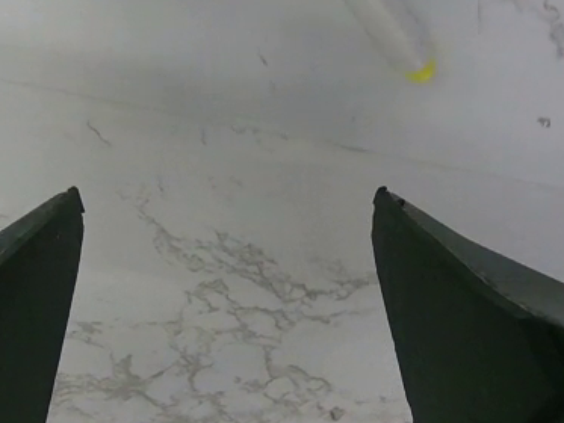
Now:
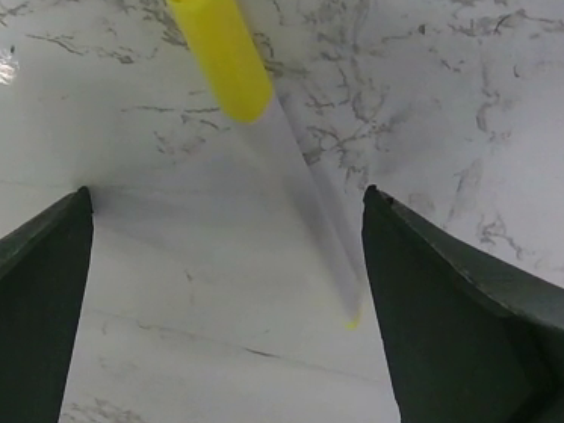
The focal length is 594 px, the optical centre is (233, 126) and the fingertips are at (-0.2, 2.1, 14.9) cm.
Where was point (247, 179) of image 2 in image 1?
out of view
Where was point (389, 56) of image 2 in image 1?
out of view
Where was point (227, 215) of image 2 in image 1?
out of view
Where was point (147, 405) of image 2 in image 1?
[265, 235]
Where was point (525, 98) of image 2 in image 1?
out of view
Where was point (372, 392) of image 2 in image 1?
[484, 190]
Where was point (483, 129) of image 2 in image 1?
out of view
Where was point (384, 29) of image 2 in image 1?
out of view
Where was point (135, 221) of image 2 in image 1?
[201, 2]
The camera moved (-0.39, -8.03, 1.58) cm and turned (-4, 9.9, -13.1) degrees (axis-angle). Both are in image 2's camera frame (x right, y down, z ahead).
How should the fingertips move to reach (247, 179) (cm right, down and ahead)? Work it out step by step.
Same point in image 1: out of view, so can't triangulate
Depth ~ 15.3 cm
Right of the camera = (x - centre x) * depth / focal length = (247 - 233) * 15.3 / 594 = 0.4 cm
Down from the camera = (y - centre y) * depth / focal length = (179 - 126) * 15.3 / 594 = 1.4 cm
Offset = (right, down, depth) - fingertips = (0.4, 1.4, 15.3) - (-0.2, 2.1, 14.9) = (0.6, -0.7, 0.4) cm
Would closing now pinch that exact spot? maybe
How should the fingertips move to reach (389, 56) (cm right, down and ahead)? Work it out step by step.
Same point in image 1: out of view, so can't triangulate
Depth ~ 13.5 cm
Right of the camera = (x - centre x) * depth / focal length = (389 - 233) * 13.5 / 594 = 3.5 cm
Down from the camera = (y - centre y) * depth / focal length = (56 - 126) * 13.5 / 594 = -1.6 cm
Offset = (right, down, depth) - fingertips = (3.5, -1.6, 13.5) - (-0.2, 2.1, 14.9) = (3.7, -3.7, -1.4) cm
Would closing now pinch that exact spot? no
